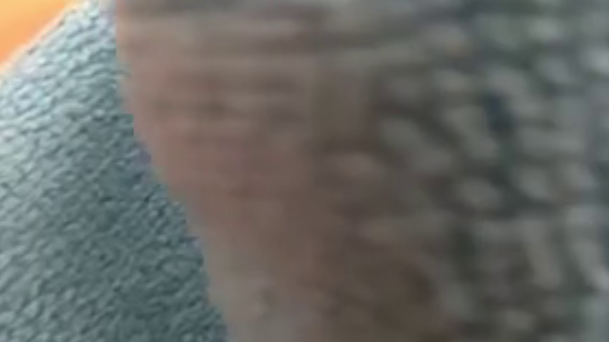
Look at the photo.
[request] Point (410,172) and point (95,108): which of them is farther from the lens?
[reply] Point (95,108).
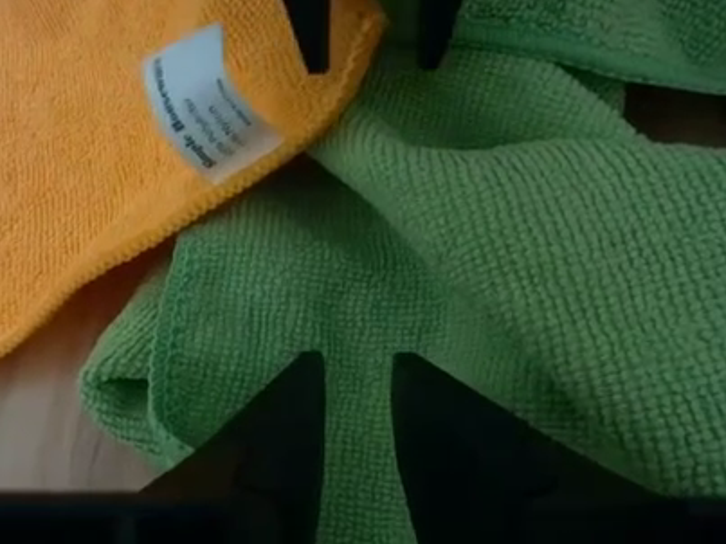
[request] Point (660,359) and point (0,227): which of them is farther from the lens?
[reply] Point (0,227).
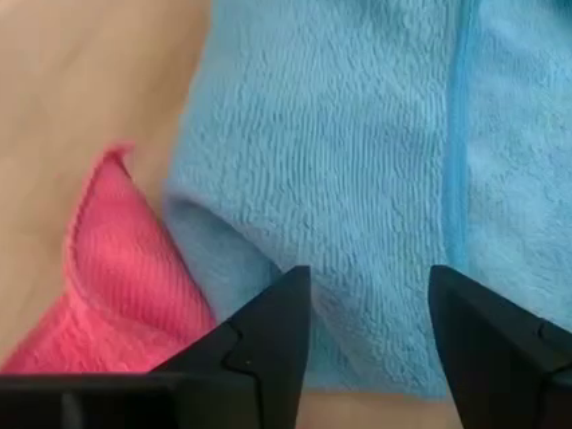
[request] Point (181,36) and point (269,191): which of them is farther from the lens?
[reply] Point (181,36).
